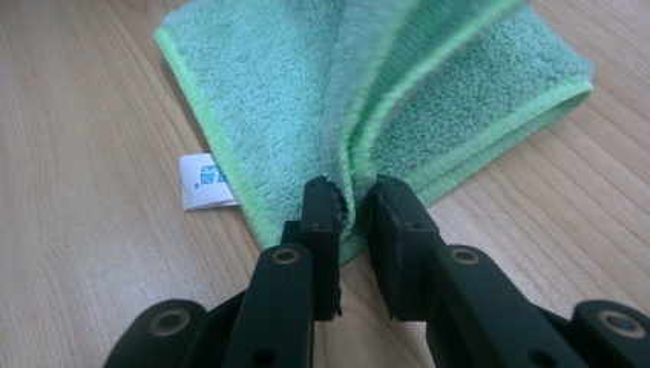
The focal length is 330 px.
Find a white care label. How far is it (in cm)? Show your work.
Position in the image: (204, 183)
Endpoints: (204, 153), (210, 208)
Apparent size = sqrt((210 - 204)^2 + (208 - 153)^2) = 55 px
Physical size ≈ 2.0 cm
Depth = focal length * physical size / apparent size = 330 * 2.0 / 55 = 12.0 cm
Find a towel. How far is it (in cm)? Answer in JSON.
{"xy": [414, 118], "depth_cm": 9.8}
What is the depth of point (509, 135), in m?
0.100
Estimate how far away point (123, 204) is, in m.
0.128
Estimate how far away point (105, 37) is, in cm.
16.5
